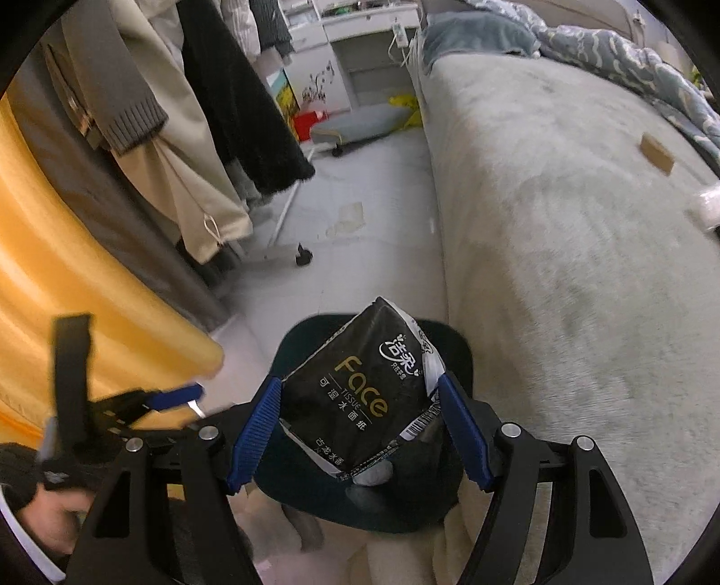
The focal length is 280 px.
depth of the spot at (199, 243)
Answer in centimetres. About 45.2 cm
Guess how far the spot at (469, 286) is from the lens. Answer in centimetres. About 24.3 cm
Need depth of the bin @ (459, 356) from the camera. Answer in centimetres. About 26.3 cm
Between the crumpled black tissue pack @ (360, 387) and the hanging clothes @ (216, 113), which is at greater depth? The hanging clothes
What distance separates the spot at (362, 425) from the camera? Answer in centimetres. About 11.0 cm
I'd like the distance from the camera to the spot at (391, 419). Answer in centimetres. About 10.9 cm
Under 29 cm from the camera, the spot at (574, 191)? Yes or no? Yes
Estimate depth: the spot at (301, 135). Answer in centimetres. About 127.6 cm
